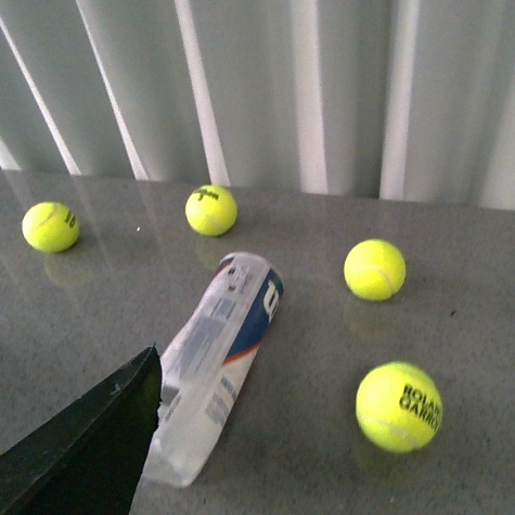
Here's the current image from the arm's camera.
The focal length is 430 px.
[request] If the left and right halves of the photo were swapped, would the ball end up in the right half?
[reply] no
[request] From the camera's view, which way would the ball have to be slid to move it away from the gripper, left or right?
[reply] right
